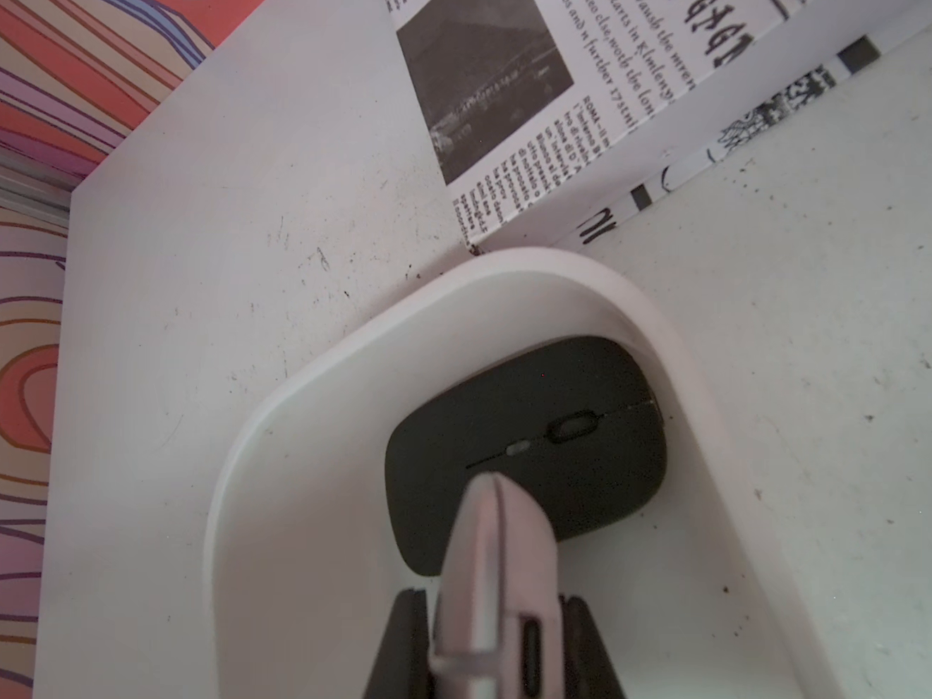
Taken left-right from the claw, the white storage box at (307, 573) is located 8 cm to the left.
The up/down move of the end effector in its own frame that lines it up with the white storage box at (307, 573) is 6 cm down.
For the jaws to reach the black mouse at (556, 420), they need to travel 1 cm to the right, 0 cm up and 6 cm forward.
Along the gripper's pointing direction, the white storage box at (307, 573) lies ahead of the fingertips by 6 cm.
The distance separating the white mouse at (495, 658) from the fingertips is 3 cm.
